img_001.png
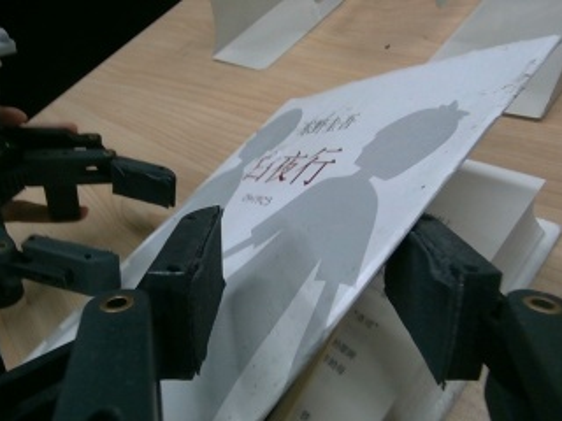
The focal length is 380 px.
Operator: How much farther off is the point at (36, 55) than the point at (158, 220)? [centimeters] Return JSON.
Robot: {"answer_cm": 44.2}
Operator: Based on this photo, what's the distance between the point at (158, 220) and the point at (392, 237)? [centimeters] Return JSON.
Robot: {"answer_cm": 21.8}
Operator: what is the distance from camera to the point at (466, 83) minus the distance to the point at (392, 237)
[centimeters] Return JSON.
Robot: {"answer_cm": 2.8}
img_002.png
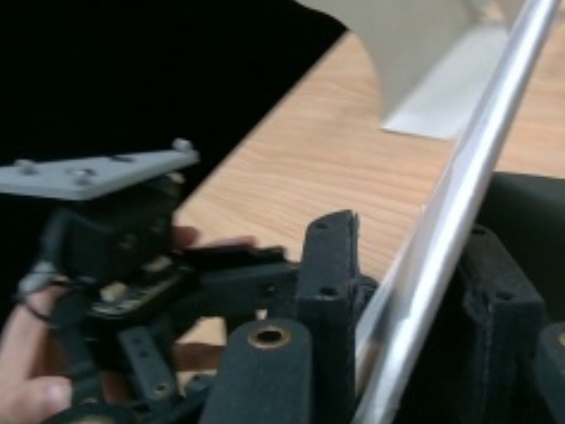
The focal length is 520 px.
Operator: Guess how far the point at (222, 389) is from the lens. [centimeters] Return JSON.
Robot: {"answer_cm": 6.2}
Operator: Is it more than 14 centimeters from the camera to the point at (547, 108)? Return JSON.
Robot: {"answer": true}
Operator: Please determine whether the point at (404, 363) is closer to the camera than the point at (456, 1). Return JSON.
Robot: {"answer": true}
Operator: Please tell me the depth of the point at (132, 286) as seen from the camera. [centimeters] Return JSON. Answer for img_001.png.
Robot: {"answer_cm": 18.1}
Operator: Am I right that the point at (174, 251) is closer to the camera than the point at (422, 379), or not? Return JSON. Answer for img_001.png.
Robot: {"answer": true}
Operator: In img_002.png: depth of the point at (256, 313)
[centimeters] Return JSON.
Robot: {"answer_cm": 25.0}
